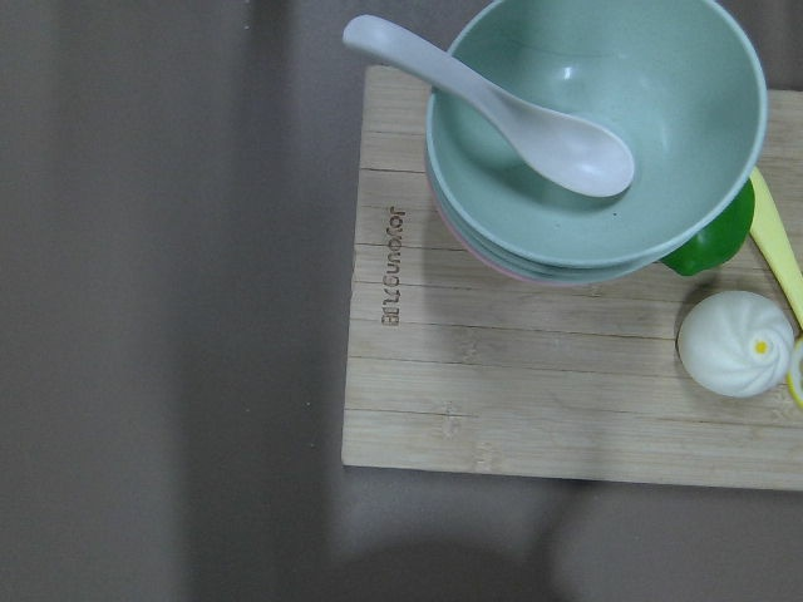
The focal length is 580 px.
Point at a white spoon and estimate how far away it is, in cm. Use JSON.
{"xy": [572, 151], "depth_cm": 28.4}
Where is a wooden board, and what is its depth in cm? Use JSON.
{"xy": [499, 375], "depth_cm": 34.8}
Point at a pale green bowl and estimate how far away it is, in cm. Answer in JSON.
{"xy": [665, 72], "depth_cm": 27.1}
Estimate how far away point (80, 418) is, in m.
0.359
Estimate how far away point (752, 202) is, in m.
0.306
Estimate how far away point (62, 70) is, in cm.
36.3
